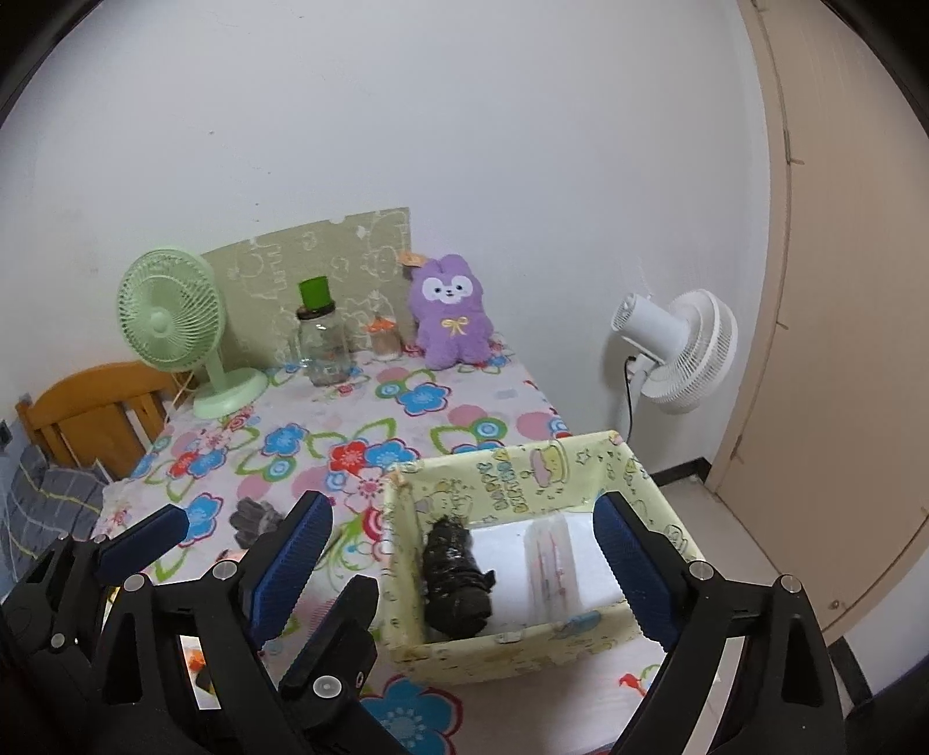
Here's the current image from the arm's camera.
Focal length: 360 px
Input: If this photo were rotated 180 degrees, which side of the purple plush toy seen at <446, 305> would the white fan seen at <685, 342> be on: right or left?
Output: left
Input: On a mirror-reversed display of this view, which side of the white fan seen at <685, 342> would the purple plush toy seen at <446, 305> show up on, left or right?
Output: right
Input: If the green desk fan seen at <169, 302> were pushed to the right in the image, would it end up nearer the photo's centre?
Output: yes
